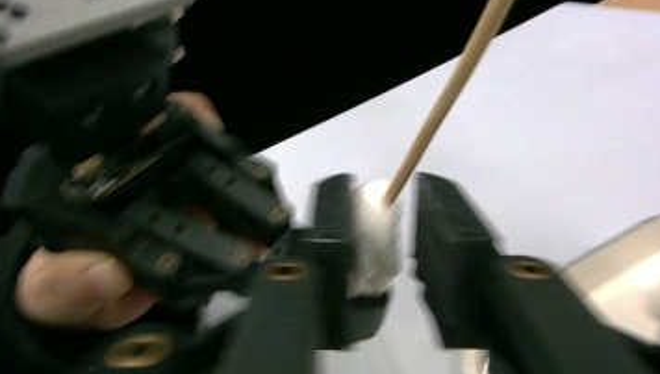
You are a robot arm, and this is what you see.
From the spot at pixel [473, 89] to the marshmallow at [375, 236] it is 359 millimetres.
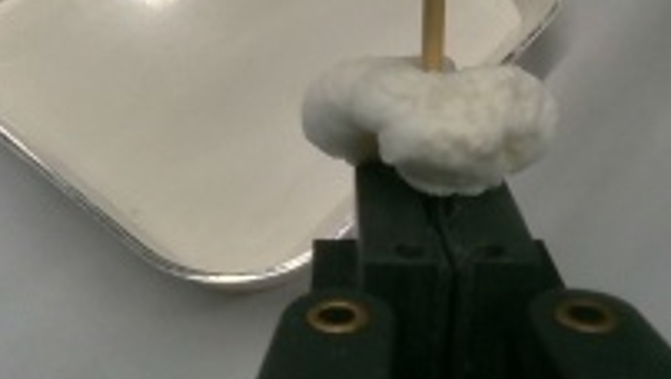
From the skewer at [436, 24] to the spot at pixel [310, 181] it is 82 millimetres.
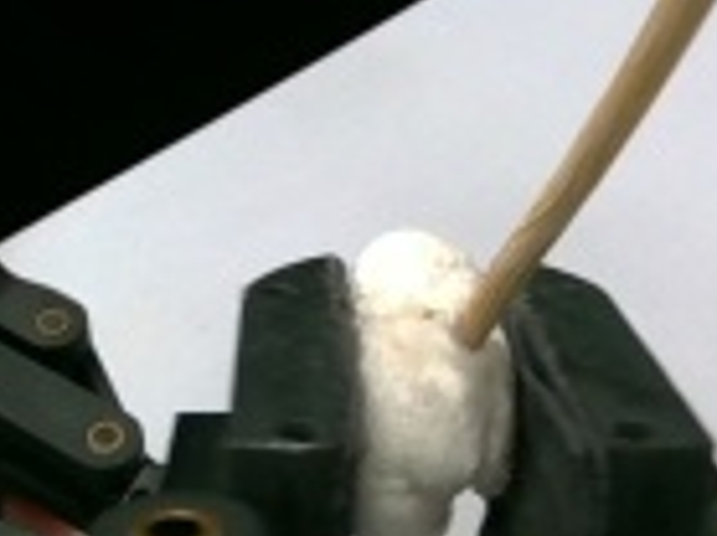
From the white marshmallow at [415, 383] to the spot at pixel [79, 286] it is 345 millimetres.
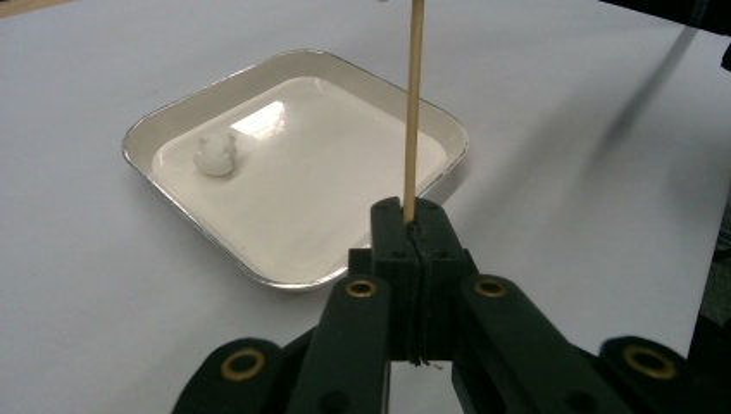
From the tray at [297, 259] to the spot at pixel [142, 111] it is 157 millimetres.
